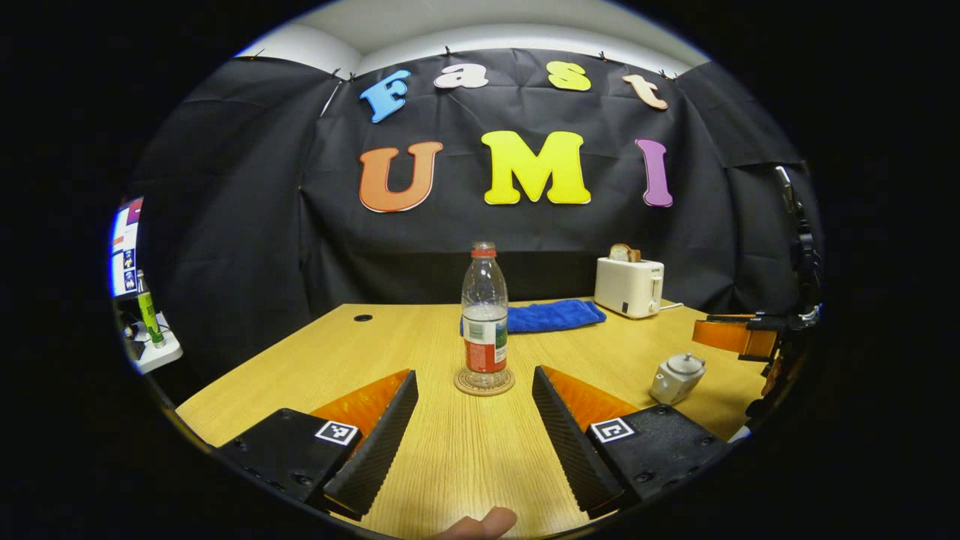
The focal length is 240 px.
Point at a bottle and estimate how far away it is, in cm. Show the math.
Pixel: (484, 286)
Endpoints: (462, 315), (507, 314)
Apparent size = √((507 − 462)² + (315 − 314)²) = 45 px
Physical size ≈ 5.2 cm
Distance = focal length × physical size ÷ apparent size = 240 × 5.2 ÷ 45 = 27.7 cm
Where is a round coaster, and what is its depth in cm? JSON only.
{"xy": [468, 388], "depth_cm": 28.9}
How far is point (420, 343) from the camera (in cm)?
43.7
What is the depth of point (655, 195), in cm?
59.0
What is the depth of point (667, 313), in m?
0.50
